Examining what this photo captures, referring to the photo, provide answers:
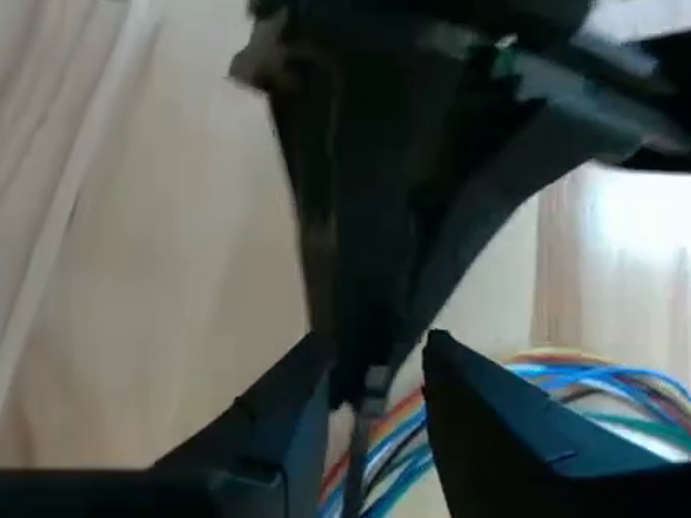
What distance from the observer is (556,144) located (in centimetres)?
9.7

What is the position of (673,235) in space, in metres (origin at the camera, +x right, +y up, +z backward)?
(0.152, 0.011, -0.251)

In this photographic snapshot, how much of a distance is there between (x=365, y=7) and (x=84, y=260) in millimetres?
113

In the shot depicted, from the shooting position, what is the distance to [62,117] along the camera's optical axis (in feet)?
0.531

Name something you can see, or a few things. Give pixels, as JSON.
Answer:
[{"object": "cables", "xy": [608, 393]}]

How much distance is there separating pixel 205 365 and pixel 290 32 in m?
0.106

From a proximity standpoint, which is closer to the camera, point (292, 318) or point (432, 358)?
point (432, 358)

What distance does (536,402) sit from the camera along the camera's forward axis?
74 millimetres

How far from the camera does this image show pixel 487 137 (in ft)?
0.317

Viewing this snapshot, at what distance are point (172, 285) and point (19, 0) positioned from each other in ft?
0.322

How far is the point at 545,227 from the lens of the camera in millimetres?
228

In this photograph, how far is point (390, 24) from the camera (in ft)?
0.289

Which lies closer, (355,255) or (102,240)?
(355,255)

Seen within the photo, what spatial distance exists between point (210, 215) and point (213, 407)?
60 mm

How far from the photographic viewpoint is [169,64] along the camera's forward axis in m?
0.177

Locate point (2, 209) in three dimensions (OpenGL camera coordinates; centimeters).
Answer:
(-9.7, 1.4, -15.2)

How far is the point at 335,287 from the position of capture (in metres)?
0.104

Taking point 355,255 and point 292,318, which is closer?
point 355,255
